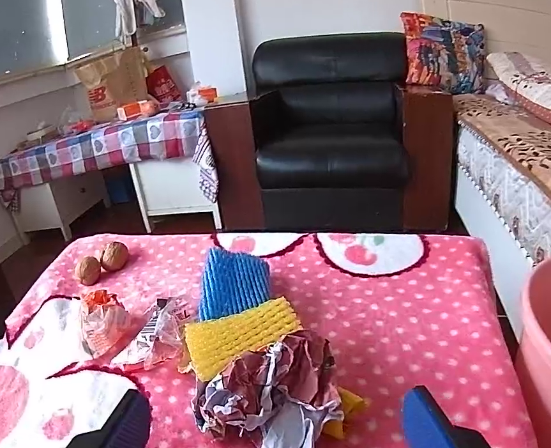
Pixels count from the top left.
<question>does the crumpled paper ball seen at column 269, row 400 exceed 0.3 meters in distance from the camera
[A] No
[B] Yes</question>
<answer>[A] No</answer>
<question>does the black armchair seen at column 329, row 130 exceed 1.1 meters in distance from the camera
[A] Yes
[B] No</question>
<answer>[A] Yes</answer>
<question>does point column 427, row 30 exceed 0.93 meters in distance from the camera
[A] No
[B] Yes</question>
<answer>[B] Yes</answer>
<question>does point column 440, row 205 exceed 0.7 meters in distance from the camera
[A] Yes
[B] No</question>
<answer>[A] Yes</answer>
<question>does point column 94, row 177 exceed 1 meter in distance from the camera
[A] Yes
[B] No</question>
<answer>[A] Yes</answer>
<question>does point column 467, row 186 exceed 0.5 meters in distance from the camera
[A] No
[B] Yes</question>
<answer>[B] Yes</answer>
